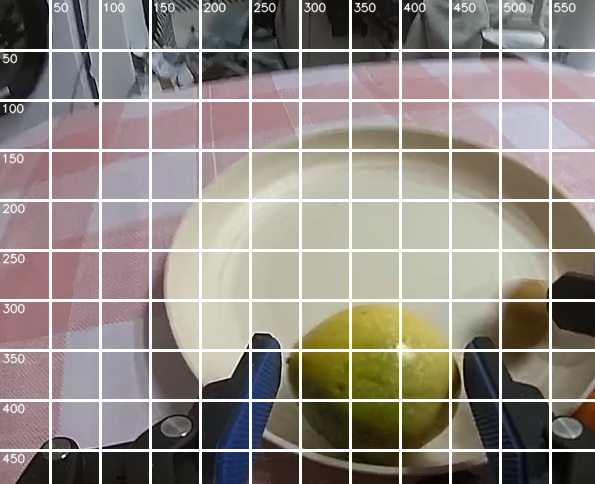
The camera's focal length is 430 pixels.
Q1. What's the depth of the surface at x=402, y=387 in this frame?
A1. Around 0.101 m.

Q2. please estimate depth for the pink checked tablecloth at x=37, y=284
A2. Around 0.212 m.

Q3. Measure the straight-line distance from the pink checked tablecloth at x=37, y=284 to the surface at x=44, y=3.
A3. Around 1.127 m.

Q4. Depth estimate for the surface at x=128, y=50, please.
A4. Around 1.136 m.

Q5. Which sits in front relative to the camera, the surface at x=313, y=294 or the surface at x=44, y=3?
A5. The surface at x=313, y=294.

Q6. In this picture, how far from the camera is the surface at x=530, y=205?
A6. Around 0.207 m.

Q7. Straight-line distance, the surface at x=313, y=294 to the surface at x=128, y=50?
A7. Around 1.243 m.

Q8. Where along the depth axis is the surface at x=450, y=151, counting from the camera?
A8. Around 0.233 m.

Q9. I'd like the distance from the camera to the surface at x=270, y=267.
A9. Around 0.202 m.

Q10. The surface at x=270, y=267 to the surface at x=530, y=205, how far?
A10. Around 0.143 m.

